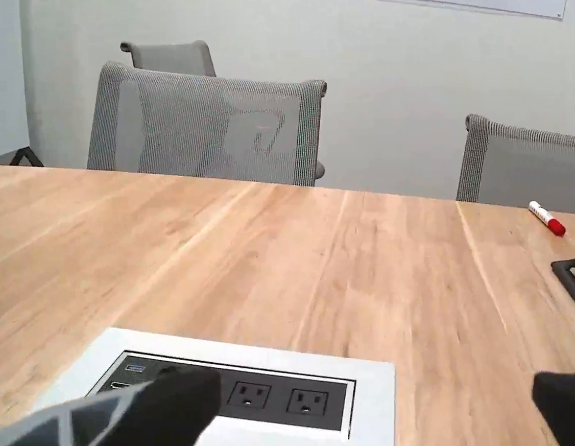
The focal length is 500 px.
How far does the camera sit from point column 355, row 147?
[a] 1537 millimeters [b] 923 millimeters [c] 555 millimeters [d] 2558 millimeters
d
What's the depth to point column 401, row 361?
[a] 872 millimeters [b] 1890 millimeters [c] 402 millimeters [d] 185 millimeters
c
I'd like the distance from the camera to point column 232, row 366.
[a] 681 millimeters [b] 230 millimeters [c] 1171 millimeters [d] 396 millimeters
d
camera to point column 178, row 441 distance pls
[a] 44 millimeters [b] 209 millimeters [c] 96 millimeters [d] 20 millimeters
c
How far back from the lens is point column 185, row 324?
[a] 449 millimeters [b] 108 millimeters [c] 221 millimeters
a
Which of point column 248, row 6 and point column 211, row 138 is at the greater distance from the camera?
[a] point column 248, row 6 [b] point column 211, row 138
a
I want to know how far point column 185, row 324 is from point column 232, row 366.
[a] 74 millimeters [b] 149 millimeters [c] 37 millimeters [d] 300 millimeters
a
